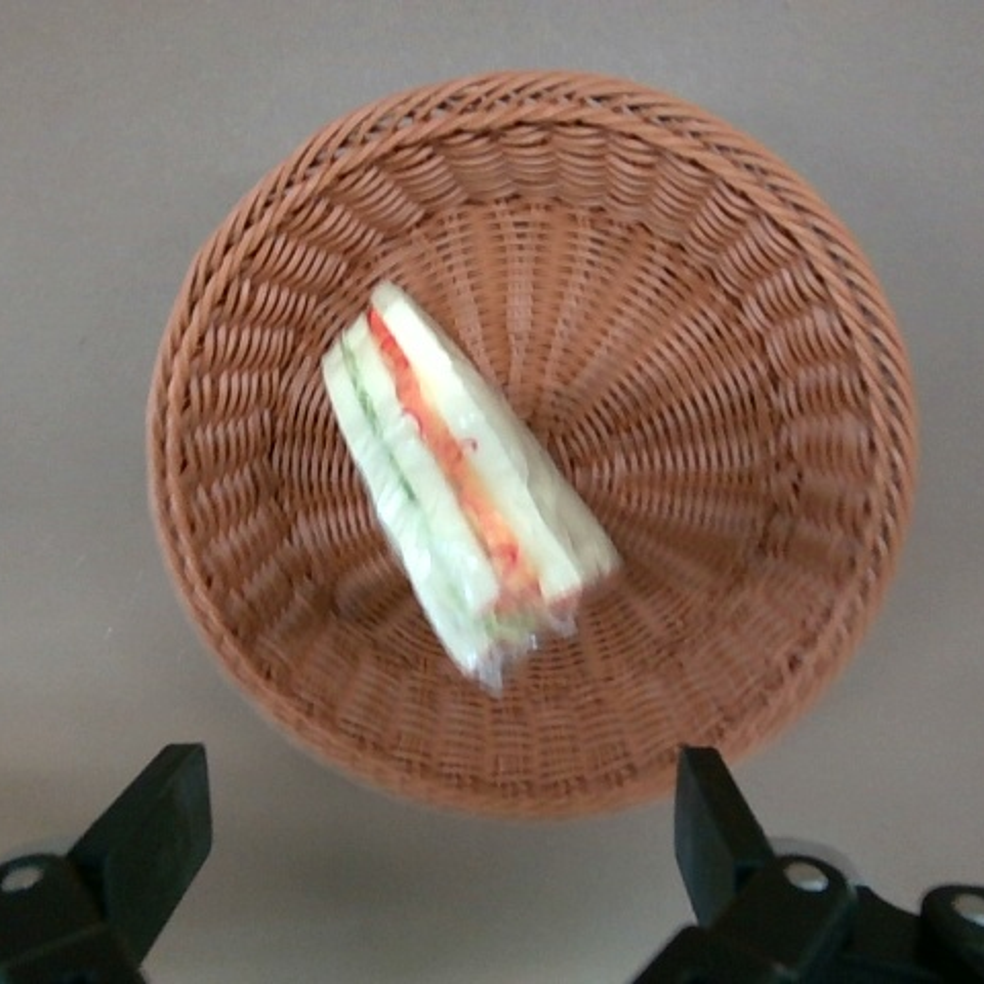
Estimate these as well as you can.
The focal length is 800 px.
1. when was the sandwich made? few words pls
Can't tell from the photo.
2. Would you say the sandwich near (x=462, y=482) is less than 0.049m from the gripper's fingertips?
No
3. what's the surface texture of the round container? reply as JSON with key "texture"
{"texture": "woven"}
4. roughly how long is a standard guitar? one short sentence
A standard full-size guitar is about 1 metre long.
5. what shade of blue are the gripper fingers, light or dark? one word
Black
